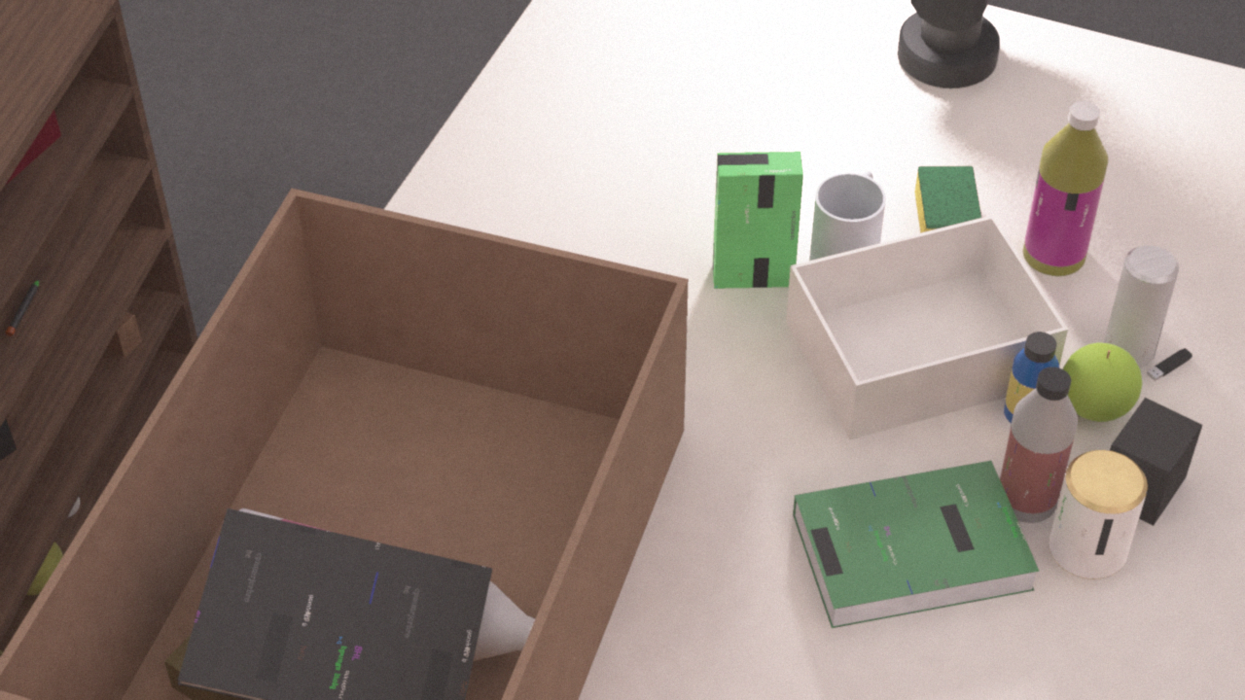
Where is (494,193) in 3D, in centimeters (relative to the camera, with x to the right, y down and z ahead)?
(-14.3, -17.4, 231.1)

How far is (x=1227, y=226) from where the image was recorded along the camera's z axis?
2272 millimetres

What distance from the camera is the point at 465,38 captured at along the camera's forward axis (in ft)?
11.750

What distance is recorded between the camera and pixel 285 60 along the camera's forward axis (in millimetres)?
3544

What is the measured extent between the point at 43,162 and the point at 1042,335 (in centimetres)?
128.1

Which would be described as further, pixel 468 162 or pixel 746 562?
pixel 468 162

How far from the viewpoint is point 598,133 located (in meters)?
2.377

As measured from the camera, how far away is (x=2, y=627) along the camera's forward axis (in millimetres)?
2592

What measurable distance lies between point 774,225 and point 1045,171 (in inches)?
11.18

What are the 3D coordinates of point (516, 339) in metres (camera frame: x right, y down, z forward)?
(-0.104, -0.010, 2.046)

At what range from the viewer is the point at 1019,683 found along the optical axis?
1.879 m

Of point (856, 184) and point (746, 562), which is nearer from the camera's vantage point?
point (746, 562)

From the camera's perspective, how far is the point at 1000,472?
2043 millimetres

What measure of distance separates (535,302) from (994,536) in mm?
490

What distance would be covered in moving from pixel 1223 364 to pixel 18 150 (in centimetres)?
137.1

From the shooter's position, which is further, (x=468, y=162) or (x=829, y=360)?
(x=468, y=162)

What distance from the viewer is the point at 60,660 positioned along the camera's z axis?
1729 mm
